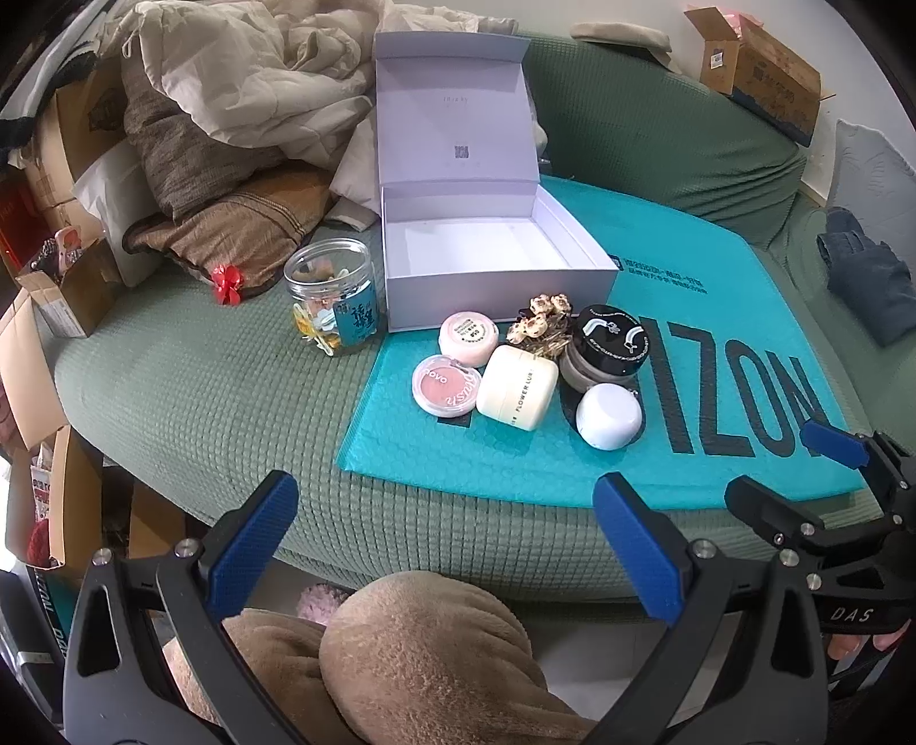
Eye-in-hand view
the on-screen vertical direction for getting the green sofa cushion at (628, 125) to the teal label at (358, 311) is down
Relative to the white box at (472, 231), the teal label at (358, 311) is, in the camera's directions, 10 cm left, 13 cm down and 15 cm back.
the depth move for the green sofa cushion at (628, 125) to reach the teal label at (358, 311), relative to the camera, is closer
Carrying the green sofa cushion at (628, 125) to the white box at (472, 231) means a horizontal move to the left in the frame.
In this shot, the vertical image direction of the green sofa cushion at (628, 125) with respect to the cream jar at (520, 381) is up.
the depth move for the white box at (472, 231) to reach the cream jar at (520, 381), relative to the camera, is closer
